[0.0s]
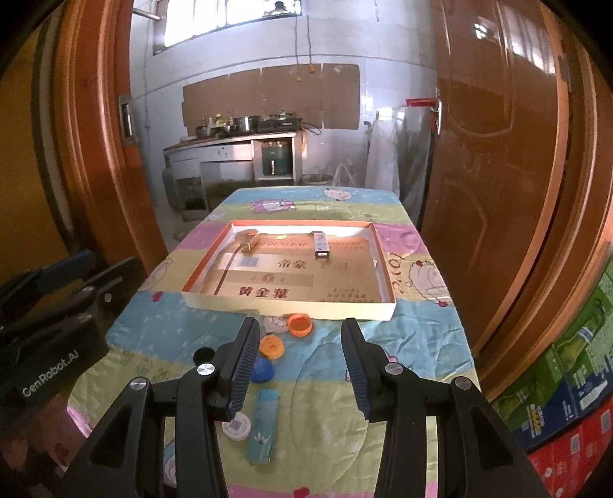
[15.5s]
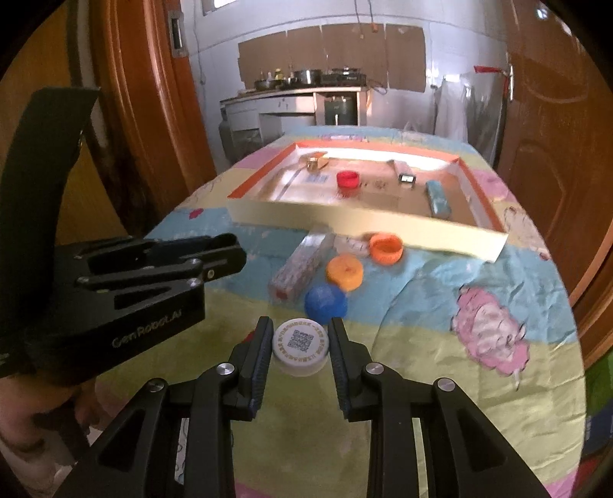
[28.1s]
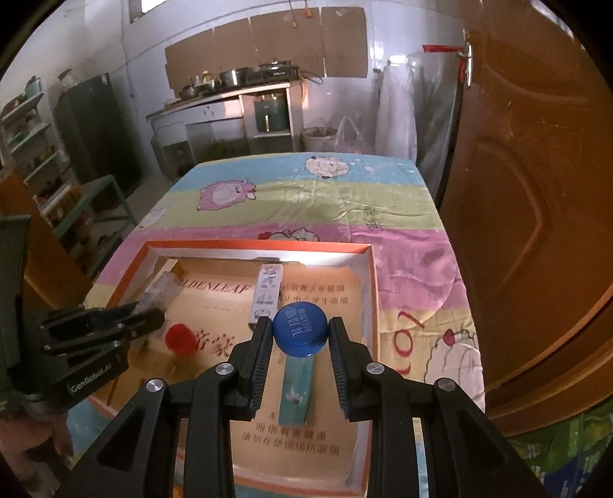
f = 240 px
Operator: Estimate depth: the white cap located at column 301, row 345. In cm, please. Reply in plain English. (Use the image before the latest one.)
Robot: The z-distance from the camera to the white cap located at column 301, row 345 is 10.9 cm.
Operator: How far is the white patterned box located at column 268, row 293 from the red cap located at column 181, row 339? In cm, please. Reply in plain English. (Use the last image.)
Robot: A straight line from the white patterned box located at column 268, row 293 to the red cap located at column 181, row 339 would be 9.8 cm long.
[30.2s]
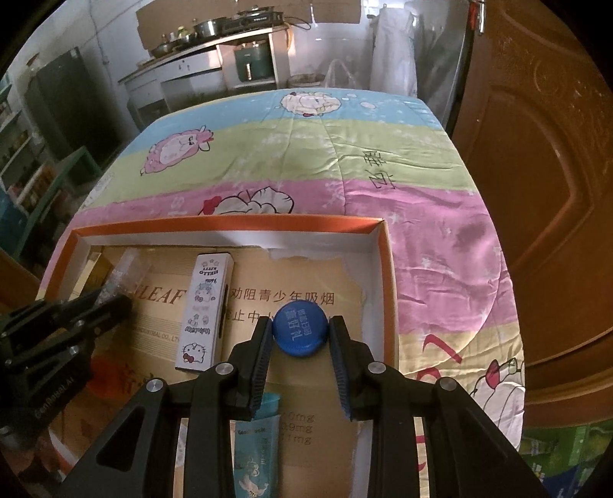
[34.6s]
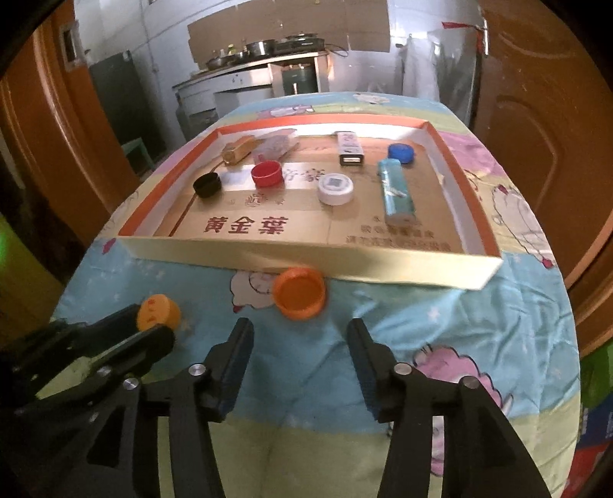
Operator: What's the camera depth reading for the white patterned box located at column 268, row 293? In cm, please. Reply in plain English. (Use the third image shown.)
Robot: From where the picture was taken, the white patterned box located at column 268, row 293 is about 22.7 cm away.
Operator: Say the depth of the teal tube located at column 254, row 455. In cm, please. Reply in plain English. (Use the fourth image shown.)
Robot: The teal tube located at column 254, row 455 is at a depth of 8.5 cm.
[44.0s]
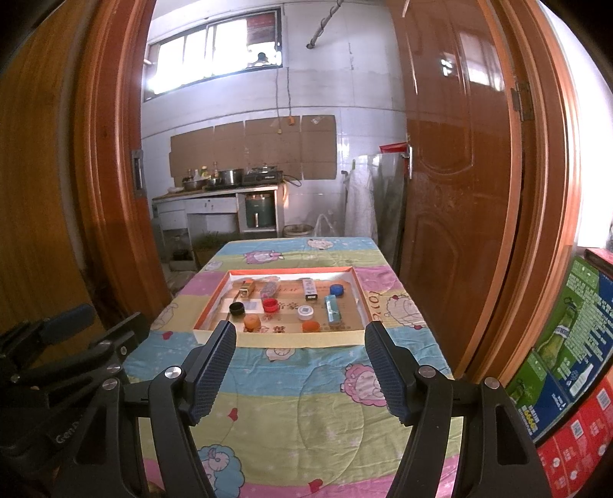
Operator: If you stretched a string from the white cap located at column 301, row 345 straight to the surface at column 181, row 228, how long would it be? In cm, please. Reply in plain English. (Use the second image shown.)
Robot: Measured in 3D, the distance from the white cap located at column 301, row 345 to the surface at column 181, row 228 is 24.6 cm.
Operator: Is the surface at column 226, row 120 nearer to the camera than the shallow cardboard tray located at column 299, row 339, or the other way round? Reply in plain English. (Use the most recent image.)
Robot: Measured from the camera, the closer of the shallow cardboard tray located at column 299, row 339 and the surface at column 226, row 120 is the shallow cardboard tray located at column 299, row 339.
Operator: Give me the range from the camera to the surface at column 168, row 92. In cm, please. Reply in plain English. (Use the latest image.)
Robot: Seen from the camera, the surface at column 168, row 92 lies at a depth of 185.8 cm.
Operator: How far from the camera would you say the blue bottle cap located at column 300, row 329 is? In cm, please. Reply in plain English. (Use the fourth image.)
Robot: The depth of the blue bottle cap located at column 300, row 329 is 11.5 cm.
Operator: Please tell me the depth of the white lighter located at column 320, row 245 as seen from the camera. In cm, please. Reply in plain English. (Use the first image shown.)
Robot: The distance between the camera and the white lighter located at column 320, row 245 comes out to 42.4 cm.
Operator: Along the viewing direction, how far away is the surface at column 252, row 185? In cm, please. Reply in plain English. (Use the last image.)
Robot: The estimated depth of the surface at column 252, row 185 from the camera is 178.5 cm.
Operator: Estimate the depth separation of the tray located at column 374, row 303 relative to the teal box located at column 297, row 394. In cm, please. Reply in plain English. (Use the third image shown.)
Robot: Seen from the camera, the tray located at column 374, row 303 lies further off than the teal box located at column 297, row 394 by about 3.4 cm.
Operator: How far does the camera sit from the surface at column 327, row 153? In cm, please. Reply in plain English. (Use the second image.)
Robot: From the lens, the surface at column 327, row 153 is about 38.9 cm away.
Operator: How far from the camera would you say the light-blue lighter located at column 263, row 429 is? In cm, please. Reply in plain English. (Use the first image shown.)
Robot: The distance between the lens and the light-blue lighter located at column 263, row 429 is 18.2 cm.
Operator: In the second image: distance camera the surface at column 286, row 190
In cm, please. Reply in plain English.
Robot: By my estimate, the surface at column 286, row 190 is 30.6 cm from the camera.
